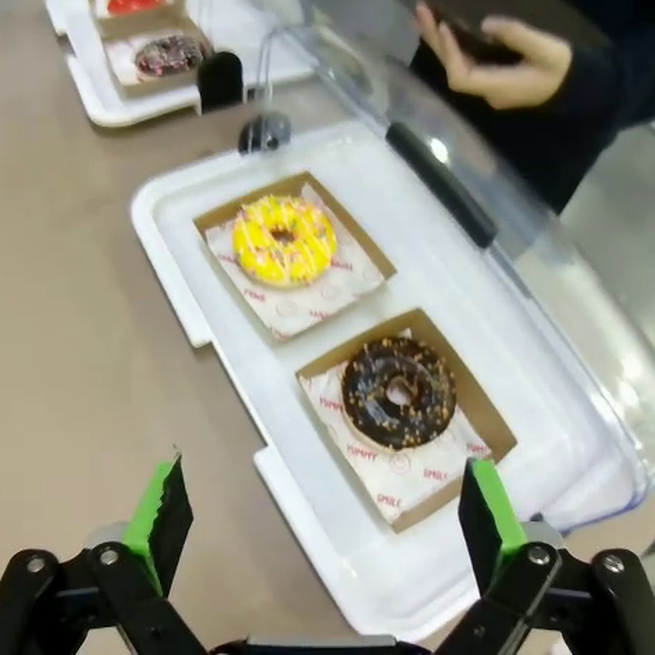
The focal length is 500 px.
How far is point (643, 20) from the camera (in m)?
0.374
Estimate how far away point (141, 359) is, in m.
0.406
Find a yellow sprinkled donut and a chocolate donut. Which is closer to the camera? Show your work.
Yellow sprinkled donut: at (282, 237), depth ~ 44.9 cm
Chocolate donut: at (398, 384), depth ~ 39.0 cm
Compare the depths: 39.0 < 44.9
Closer: chocolate donut
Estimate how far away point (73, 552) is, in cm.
32.7
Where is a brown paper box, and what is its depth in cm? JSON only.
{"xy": [474, 403], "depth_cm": 40.0}
